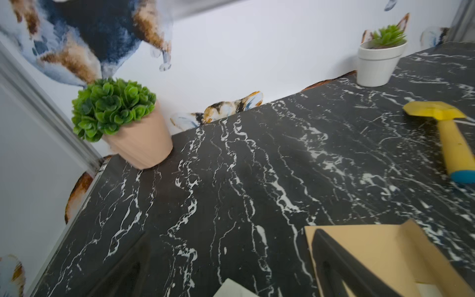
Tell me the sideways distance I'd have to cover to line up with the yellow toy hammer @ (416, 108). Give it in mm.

Laterally, the yellow toy hammer @ (416, 108) lies away from the gripper tips by 338 millimetres right.

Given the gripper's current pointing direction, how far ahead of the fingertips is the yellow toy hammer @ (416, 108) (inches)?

Depth-wise, along the approach, the yellow toy hammer @ (416, 108) lies in front of the fingers by 9.3 inches.

